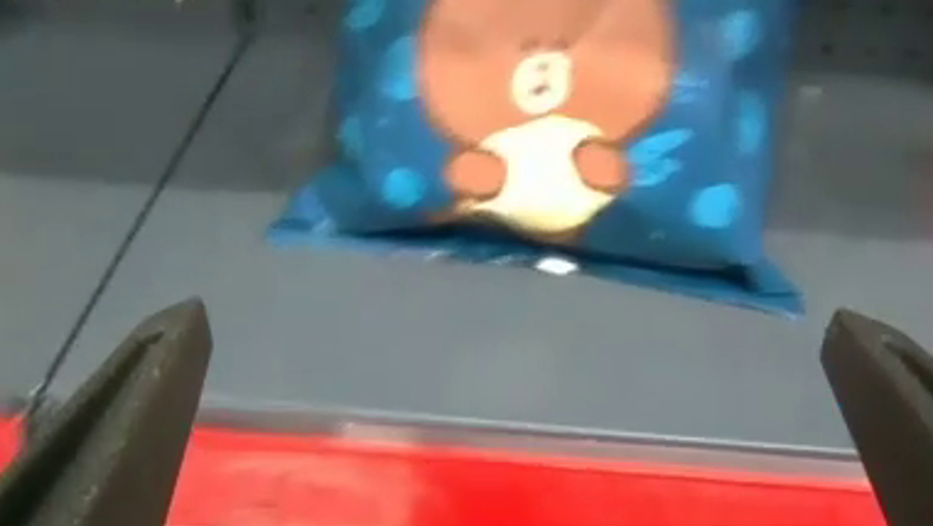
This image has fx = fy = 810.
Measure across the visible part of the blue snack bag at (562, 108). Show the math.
Real size ≈ 16.1 cm
Edge pixels: (336, 105), (776, 111)
Size in the image = √((776 − 336)² + (111 − 105)²) = 440 px
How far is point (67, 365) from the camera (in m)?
0.274
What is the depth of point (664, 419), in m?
0.268
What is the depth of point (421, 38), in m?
0.273
